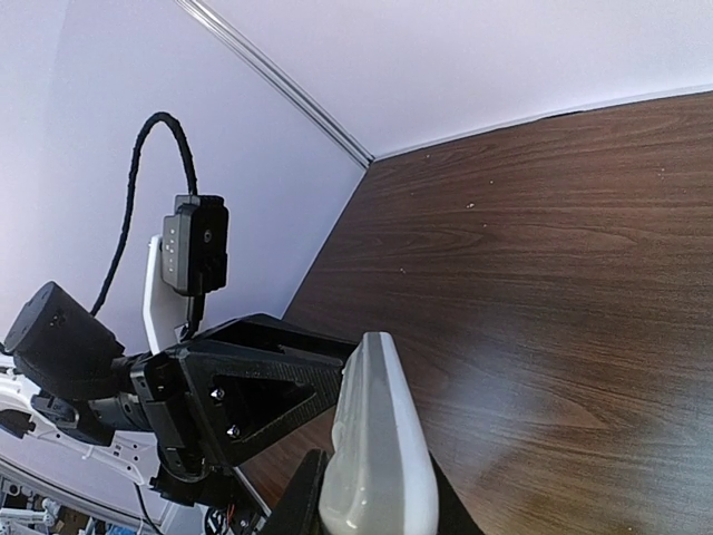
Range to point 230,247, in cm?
73.7

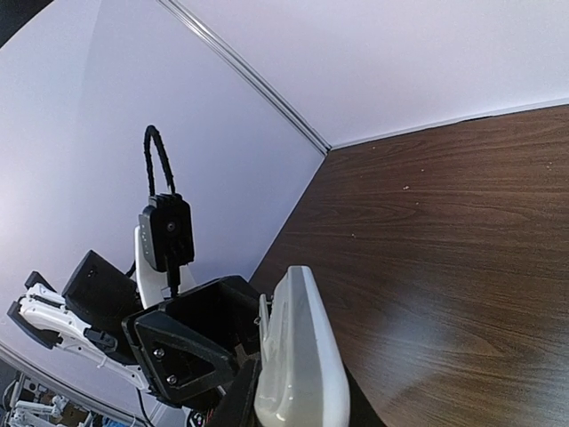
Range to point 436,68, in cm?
50.8

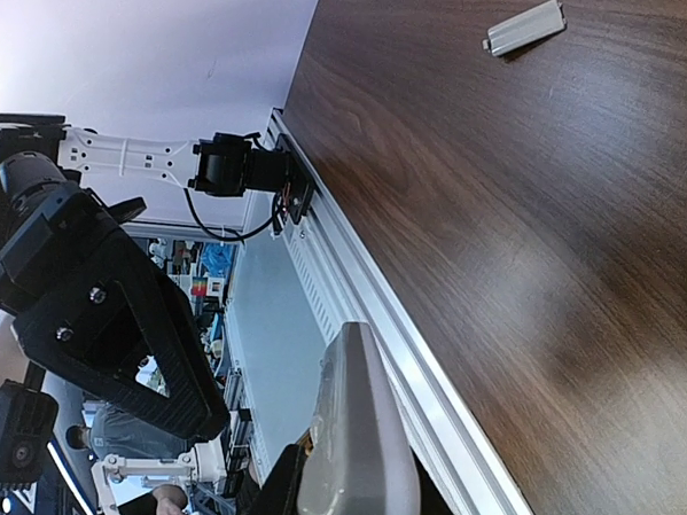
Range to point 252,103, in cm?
68.5

